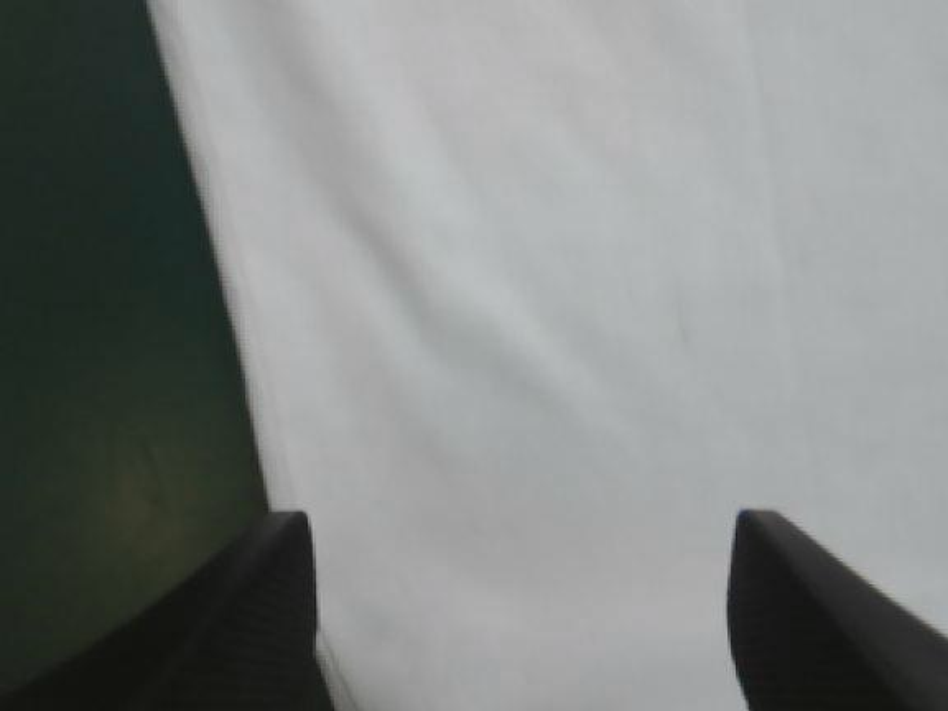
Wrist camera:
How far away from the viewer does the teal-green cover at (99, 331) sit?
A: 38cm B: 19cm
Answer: B
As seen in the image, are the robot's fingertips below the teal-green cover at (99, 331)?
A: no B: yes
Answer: B
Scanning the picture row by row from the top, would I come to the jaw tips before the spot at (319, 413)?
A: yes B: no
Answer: B
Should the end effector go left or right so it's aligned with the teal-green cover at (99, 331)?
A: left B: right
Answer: A
